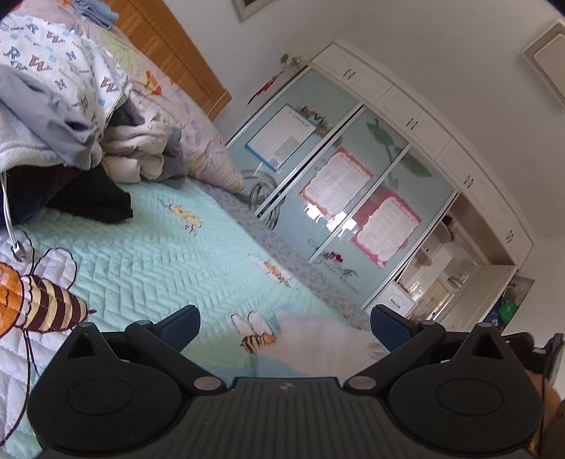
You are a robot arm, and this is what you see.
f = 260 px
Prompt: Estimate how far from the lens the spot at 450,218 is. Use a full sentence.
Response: In camera coordinates, the spot at 450,218 has a depth of 2574 mm.

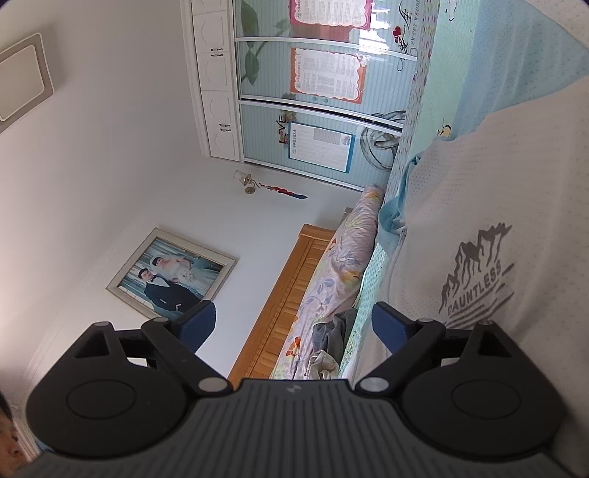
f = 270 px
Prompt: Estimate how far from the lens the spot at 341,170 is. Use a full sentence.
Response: In camera coordinates, the spot at 341,170 has a depth of 2548 mm.

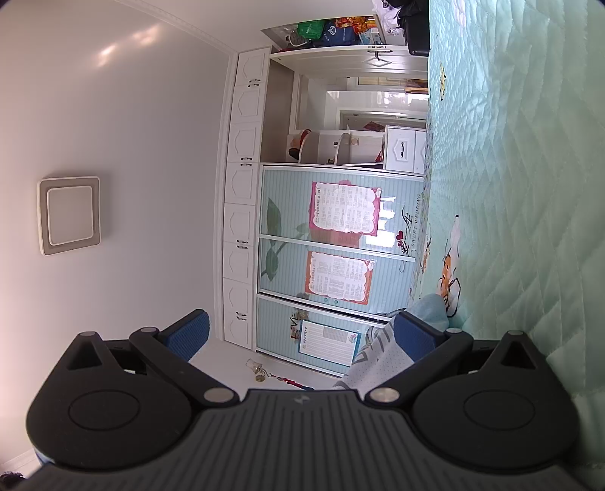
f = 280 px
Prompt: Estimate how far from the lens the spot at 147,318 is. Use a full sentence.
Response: In camera coordinates, the spot at 147,318 has a depth of 2306 mm.

